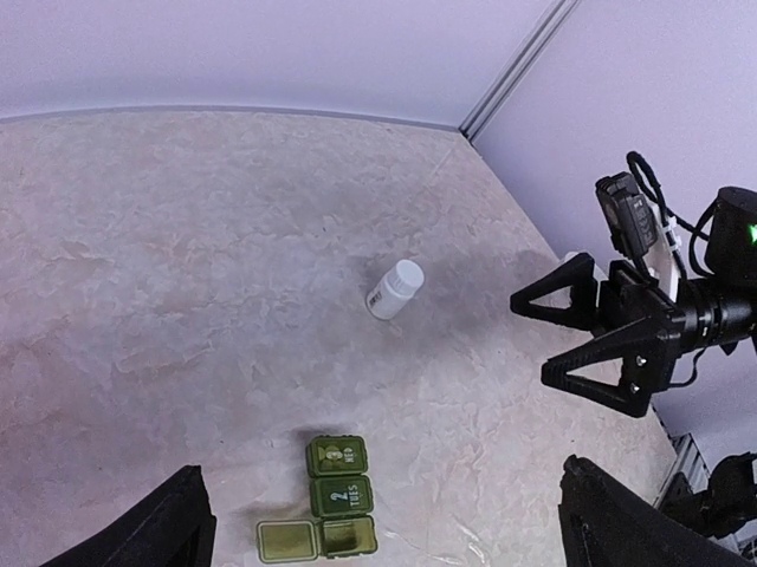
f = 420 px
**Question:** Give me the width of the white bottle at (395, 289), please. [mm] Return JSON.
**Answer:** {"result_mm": 31}

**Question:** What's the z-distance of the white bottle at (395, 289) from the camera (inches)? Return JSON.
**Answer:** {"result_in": 14.7}

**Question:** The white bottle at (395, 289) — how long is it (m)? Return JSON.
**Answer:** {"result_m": 0.066}

